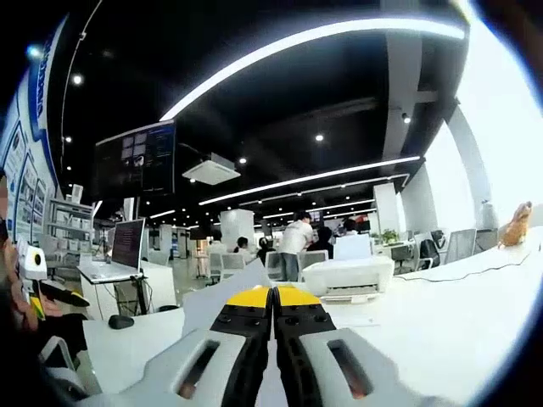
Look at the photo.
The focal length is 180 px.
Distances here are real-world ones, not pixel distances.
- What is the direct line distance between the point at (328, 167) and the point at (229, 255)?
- ~3.15 meters
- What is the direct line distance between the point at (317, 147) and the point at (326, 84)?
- ~1.59 meters
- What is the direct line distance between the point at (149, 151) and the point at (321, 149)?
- ~3.46 meters
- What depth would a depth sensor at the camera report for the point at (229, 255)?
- It's 2.96 meters away.
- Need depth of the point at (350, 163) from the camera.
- 4.07 meters from the camera.
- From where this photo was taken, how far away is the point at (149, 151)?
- The point at (149, 151) sits about 0.66 meters away.
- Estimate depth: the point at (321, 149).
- Maybe 3.57 meters.
